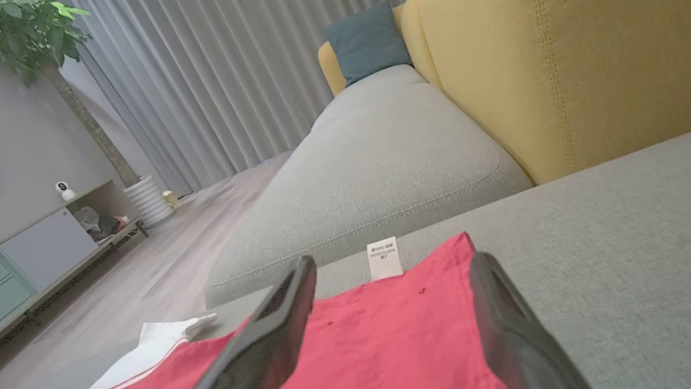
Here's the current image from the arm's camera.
Along the viewing direction, how far away is the spot at pixel x=10, y=65?
9.7 ft.

What's the camera depth reading for the spot at pixel x=565, y=232?
0.8 ft.

Which one is more in the foreground, the spot at pixel x=203, y=51 or the spot at pixel x=355, y=85?
The spot at pixel x=355, y=85.

Could you figure out which of the spot at pixel x=185, y=277 and the spot at pixel x=504, y=112 is farther away?
The spot at pixel x=185, y=277.

